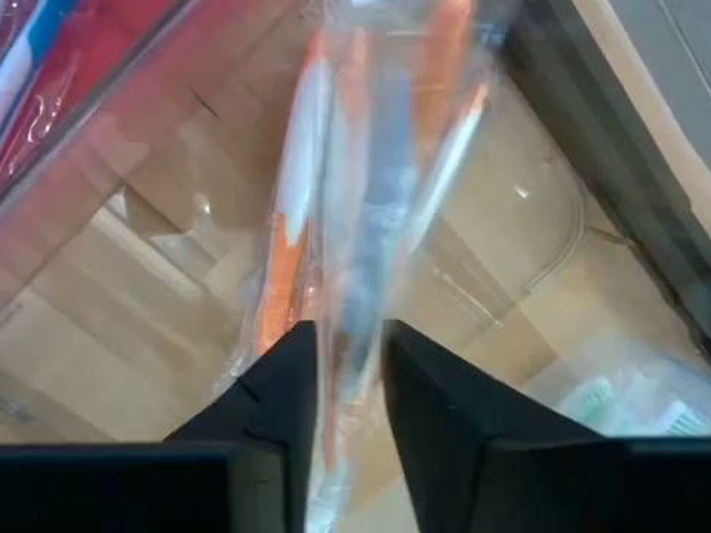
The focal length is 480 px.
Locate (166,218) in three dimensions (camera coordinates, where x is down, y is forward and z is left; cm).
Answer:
(-1.7, 16.9, 6.8)

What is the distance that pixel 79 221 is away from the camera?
163 mm

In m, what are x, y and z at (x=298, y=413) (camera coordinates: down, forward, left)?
(0.020, 0.066, 0.008)

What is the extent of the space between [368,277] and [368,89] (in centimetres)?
6.1

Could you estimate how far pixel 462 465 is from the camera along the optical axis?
6.8cm

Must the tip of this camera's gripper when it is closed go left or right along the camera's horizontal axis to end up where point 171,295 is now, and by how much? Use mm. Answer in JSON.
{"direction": "left", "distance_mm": 71}

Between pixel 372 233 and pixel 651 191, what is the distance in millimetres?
105

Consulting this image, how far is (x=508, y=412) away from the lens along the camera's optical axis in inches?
2.68

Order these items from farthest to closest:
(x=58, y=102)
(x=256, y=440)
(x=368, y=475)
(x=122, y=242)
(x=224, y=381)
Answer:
(x=368, y=475) → (x=224, y=381) → (x=122, y=242) → (x=58, y=102) → (x=256, y=440)

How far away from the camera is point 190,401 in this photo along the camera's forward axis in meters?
0.194

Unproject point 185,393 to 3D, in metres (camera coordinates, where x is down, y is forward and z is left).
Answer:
(0.052, 0.193, 0.070)

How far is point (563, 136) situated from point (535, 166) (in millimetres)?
14

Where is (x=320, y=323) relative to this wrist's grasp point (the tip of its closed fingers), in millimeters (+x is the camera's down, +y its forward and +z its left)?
(1, 52, 13)

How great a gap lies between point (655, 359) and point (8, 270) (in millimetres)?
265

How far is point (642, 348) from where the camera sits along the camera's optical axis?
0.224 metres

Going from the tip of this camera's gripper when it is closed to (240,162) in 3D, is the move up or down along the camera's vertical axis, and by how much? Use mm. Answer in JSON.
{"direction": "up", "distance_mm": 55}

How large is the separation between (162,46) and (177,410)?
0.455 ft

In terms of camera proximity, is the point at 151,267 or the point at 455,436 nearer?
the point at 455,436

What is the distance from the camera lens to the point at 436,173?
0.167m

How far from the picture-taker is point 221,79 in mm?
157

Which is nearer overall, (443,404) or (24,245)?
(443,404)

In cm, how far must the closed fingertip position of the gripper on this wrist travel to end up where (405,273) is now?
8.1

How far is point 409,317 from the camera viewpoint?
200mm

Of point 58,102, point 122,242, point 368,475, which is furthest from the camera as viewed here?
point 368,475

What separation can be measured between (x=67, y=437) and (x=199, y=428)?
6.76 inches

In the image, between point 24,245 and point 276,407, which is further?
point 24,245

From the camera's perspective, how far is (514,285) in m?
0.205
